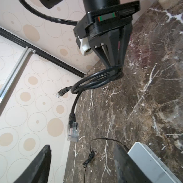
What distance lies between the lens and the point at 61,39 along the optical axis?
25.37 inches

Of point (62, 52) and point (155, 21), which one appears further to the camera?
point (62, 52)

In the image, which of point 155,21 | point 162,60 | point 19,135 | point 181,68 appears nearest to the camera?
point 181,68

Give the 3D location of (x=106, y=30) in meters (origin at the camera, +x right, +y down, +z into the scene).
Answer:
(0.020, -0.082, 0.149)

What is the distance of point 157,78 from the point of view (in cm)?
28.7

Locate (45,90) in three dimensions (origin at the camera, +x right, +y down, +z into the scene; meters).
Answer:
(-0.310, -0.006, 0.663)

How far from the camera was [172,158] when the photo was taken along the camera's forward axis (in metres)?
0.205

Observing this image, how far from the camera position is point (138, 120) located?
28.8cm

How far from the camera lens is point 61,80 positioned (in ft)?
2.482

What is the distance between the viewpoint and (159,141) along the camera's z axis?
23.1cm

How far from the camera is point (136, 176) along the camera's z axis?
0.202 ft

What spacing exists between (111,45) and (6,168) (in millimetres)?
636

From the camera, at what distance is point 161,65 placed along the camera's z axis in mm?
292

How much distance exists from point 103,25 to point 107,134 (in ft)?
1.041

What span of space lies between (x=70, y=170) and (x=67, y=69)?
2.032 ft

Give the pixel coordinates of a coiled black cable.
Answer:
(95, 80)

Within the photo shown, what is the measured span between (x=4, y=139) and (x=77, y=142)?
35.7cm

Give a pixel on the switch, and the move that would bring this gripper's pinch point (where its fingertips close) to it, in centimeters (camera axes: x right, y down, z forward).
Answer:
(147, 159), offset (12.1, 7.7, 12.2)

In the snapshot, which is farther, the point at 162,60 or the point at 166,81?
the point at 162,60
